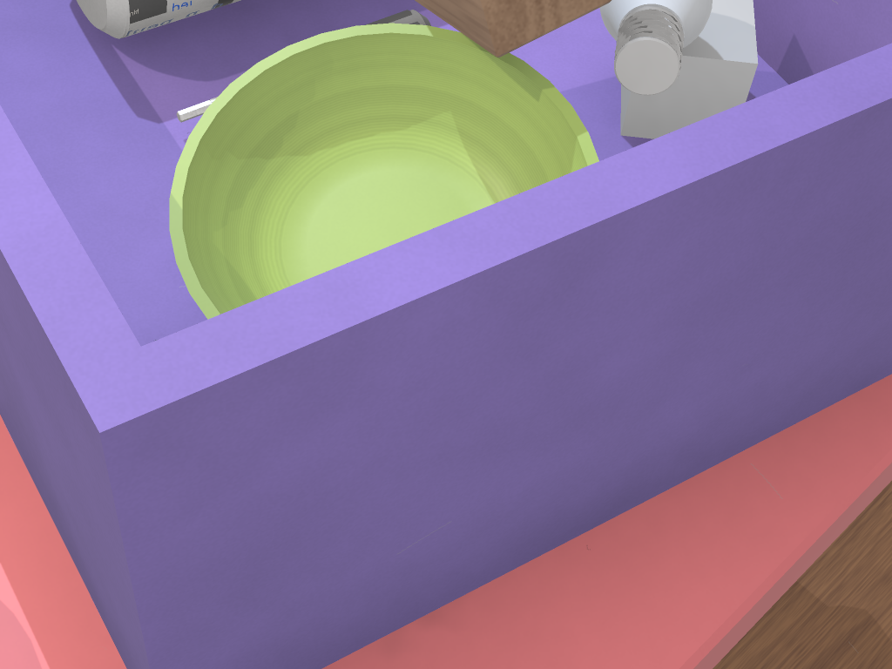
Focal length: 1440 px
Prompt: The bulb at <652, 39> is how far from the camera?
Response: Close to 351 mm.

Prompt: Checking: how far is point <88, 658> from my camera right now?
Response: Roughly 314 mm from the viewpoint.

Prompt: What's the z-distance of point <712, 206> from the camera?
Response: The camera is 255 mm from point <712, 206>.

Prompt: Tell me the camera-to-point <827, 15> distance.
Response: I'd estimate 410 mm.

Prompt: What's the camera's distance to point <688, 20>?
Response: Its depth is about 368 mm.

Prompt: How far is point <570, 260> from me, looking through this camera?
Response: 242 mm from the camera.

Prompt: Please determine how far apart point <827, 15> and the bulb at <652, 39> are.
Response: Estimated: 85 mm.

